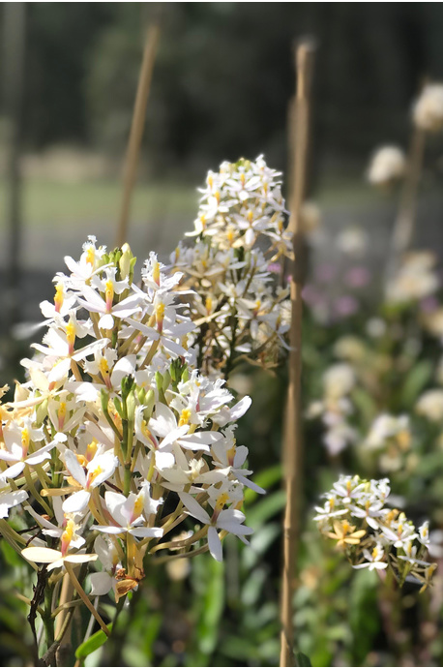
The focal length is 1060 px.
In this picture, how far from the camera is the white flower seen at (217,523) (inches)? Maybe 15 inches.
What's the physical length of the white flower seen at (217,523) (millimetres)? 29 millimetres.
